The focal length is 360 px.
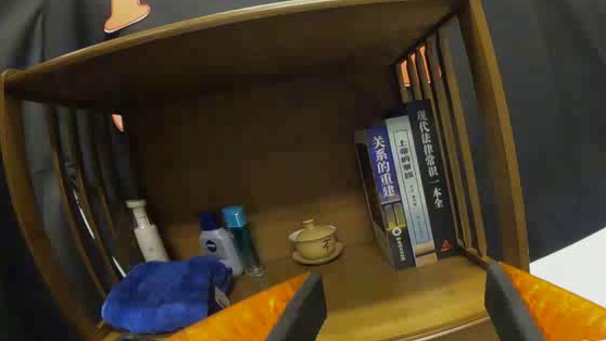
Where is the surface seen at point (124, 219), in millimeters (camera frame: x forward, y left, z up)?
(587, 332, -109)

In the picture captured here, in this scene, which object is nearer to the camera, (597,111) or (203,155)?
(203,155)

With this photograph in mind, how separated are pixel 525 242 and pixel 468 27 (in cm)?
27.3

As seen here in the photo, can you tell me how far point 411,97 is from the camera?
635 mm

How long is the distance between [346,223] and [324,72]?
34.1 cm

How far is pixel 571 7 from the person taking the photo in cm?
88.0

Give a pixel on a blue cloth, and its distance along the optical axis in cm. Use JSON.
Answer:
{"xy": [167, 293], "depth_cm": 45.9}

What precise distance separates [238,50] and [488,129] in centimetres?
31.6

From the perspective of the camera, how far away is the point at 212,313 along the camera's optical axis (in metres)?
0.43

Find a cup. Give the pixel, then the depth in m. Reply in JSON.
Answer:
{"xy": [316, 240], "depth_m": 0.610}

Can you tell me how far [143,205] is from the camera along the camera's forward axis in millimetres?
614

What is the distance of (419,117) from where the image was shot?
19.29 inches

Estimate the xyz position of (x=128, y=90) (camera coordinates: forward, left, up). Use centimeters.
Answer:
(51.2, 28.9, 13.1)

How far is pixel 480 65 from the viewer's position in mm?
312

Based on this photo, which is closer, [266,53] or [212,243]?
[266,53]

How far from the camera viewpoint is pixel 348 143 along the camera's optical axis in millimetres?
693

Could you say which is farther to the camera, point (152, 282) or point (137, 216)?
point (137, 216)

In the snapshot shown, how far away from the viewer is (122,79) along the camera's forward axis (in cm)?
44.2

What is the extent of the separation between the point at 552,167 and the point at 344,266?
89.5 centimetres
